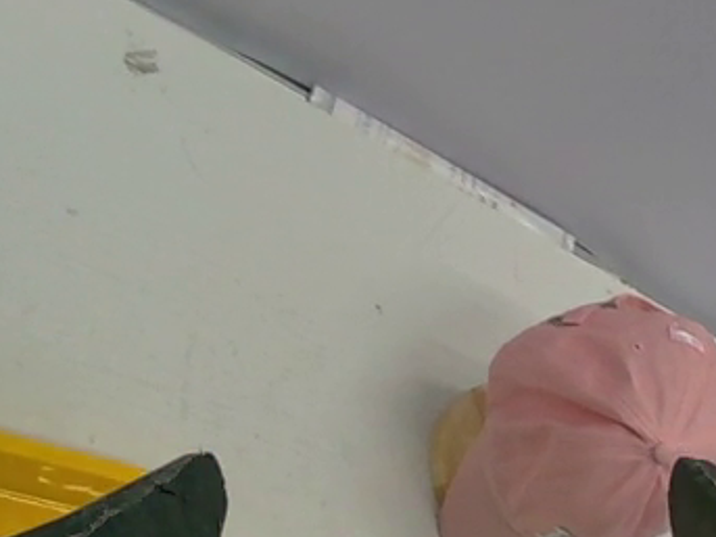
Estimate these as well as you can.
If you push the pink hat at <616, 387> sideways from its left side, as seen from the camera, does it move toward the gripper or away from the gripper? Away from the gripper.
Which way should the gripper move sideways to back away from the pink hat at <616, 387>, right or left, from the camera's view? Left.
